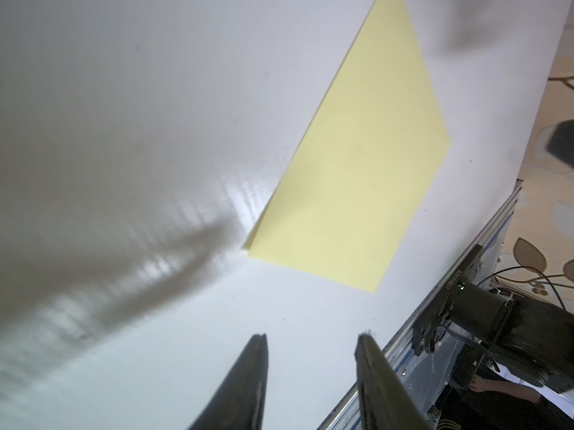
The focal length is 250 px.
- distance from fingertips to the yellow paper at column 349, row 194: 82 mm
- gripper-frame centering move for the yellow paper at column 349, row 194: right: 22 mm, up: 28 mm
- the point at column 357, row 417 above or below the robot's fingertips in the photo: below
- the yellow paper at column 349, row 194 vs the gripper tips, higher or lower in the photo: higher
